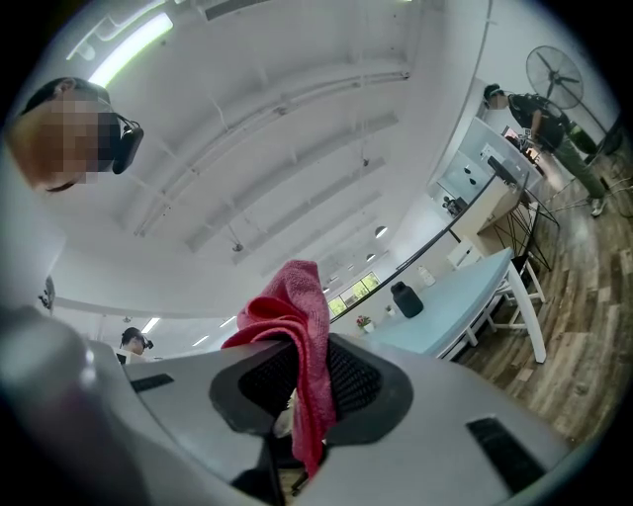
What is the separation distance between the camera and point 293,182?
3020 millimetres

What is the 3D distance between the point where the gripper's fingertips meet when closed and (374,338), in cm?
98.6

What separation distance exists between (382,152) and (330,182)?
73.29 inches

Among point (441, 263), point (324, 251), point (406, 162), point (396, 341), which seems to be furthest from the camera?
point (324, 251)

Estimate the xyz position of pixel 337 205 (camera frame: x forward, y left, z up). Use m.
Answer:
(4.580, -0.725, 1.692)

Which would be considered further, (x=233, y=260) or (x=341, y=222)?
(x=341, y=222)

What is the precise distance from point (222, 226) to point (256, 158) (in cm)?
140.6

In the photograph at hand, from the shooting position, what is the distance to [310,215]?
167.14 inches

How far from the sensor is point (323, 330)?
0.094m

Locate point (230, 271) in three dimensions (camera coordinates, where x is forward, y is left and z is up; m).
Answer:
(3.848, 2.356, -0.375)

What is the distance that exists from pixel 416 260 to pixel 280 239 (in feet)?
12.221

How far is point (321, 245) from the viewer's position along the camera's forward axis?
567.6 centimetres

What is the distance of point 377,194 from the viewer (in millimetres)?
5073

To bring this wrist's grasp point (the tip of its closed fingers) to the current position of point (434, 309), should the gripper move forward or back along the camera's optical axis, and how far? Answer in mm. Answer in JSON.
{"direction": "forward", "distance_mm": 526}

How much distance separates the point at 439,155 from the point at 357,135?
193.3cm

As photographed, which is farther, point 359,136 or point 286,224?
point 286,224

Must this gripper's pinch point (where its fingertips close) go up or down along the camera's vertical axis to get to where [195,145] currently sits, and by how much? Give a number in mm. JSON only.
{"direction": "up", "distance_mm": 1413}

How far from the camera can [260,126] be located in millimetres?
1575

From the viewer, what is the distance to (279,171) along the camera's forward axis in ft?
8.473

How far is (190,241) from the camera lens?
8.120ft

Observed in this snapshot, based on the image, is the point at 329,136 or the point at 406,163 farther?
the point at 406,163

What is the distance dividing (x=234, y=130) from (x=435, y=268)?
274.4 centimetres

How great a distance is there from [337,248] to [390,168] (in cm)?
372.4

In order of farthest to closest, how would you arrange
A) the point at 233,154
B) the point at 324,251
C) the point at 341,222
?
the point at 324,251, the point at 341,222, the point at 233,154

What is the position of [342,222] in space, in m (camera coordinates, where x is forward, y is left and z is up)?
(5.213, -0.991, 1.259)

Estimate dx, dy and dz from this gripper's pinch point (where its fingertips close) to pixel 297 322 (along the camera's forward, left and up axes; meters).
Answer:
(-0.013, 0.005, 0.010)

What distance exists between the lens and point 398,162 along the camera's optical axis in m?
3.608
